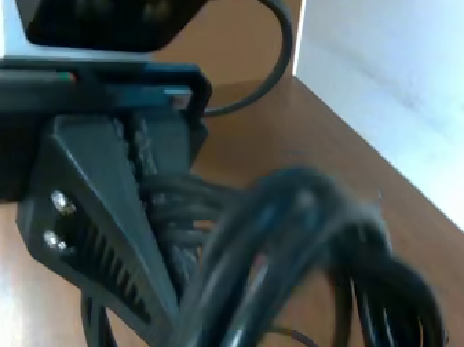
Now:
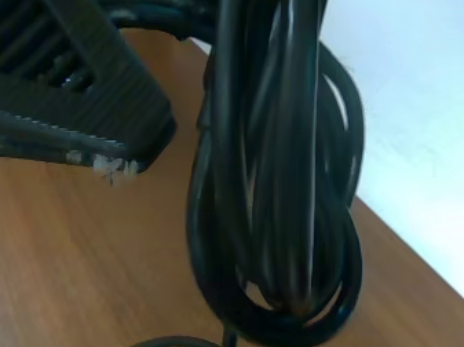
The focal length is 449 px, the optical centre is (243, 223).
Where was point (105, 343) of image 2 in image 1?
out of view
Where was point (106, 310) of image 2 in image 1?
hidden
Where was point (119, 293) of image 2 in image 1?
hidden
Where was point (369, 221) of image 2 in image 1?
out of view
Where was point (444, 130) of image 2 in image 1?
out of view
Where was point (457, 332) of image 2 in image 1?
out of view
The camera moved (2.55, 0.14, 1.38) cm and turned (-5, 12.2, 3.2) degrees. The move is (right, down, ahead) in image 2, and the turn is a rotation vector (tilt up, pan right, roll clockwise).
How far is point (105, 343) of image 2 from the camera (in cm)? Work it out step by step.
In image 1: out of view, so can't triangulate
Depth by eye ≈ 48.9 cm
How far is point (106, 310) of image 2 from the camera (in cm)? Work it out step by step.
In image 1: hidden, so can't triangulate
Depth by eye ≈ 51.8 cm
